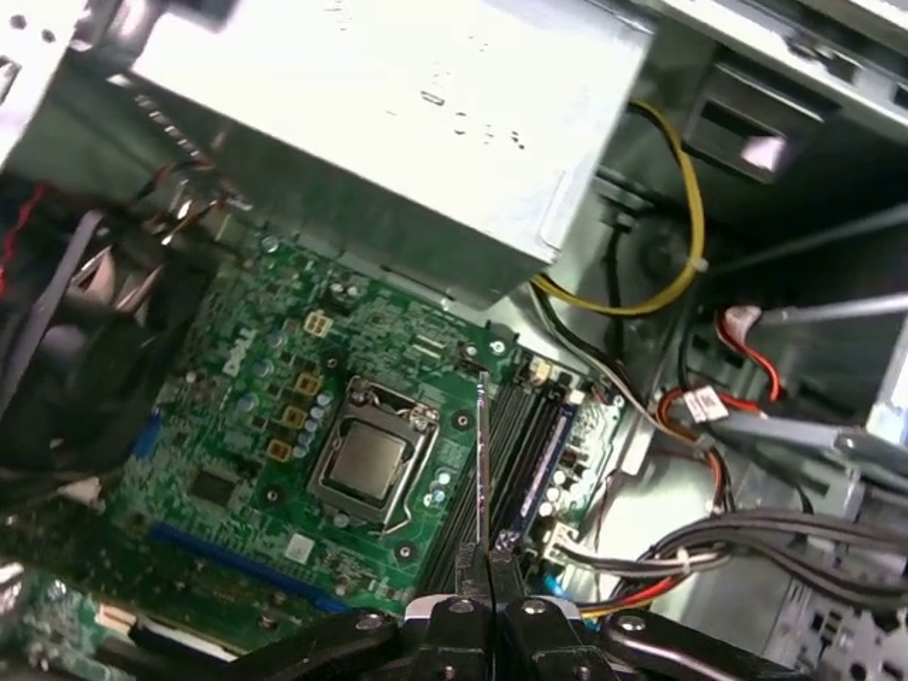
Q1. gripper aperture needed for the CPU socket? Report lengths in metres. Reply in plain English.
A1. The CPU socket measures 0.051 m across.

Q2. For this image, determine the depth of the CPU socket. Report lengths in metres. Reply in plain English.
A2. The CPU socket lies at roughly 0.292 m from the camera.

